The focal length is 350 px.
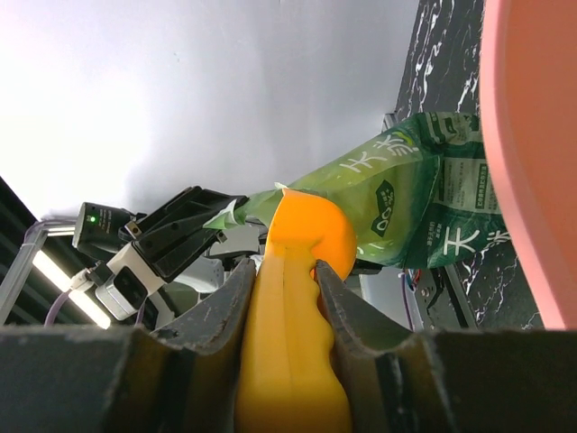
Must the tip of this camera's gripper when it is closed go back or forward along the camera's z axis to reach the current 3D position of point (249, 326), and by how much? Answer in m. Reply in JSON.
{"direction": "back", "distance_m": 0.057}

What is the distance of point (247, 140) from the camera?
0.796m

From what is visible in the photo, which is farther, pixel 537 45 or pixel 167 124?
pixel 167 124

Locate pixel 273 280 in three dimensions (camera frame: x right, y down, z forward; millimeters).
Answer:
(-6, 19, 115)

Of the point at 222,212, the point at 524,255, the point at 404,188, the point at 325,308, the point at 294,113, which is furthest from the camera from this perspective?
the point at 294,113

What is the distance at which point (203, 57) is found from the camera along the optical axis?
0.643 m

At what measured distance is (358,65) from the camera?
26.10 inches

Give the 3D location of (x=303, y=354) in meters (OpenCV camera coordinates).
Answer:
(0.003, 0.031, 0.081)

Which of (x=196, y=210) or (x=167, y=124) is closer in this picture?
(x=196, y=210)

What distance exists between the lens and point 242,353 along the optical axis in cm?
8.4

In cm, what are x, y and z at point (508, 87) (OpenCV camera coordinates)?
(7.2, -4.5, 11.7)

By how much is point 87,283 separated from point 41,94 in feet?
1.779

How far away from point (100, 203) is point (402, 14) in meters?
0.840

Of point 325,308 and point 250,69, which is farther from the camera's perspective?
point 250,69

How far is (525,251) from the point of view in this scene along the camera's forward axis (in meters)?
0.130

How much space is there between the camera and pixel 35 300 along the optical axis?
2.437m

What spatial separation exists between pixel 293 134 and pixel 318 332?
28.81 inches

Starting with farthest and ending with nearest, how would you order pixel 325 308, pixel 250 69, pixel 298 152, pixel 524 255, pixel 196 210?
1. pixel 298 152
2. pixel 250 69
3. pixel 196 210
4. pixel 524 255
5. pixel 325 308

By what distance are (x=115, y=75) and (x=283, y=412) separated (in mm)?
751

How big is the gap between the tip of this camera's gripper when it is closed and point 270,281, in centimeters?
3.6

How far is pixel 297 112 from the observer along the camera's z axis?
741 millimetres

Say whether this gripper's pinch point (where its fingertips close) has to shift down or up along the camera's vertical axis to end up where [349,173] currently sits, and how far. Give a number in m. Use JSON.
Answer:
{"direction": "up", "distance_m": 0.054}

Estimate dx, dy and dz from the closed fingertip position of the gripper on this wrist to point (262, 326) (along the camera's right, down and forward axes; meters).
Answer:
(-0.006, 0.008, -0.059)

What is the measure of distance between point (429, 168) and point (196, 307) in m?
0.243

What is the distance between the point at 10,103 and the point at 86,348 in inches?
35.15

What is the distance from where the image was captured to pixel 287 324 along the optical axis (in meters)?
0.092

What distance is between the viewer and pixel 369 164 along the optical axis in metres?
0.268
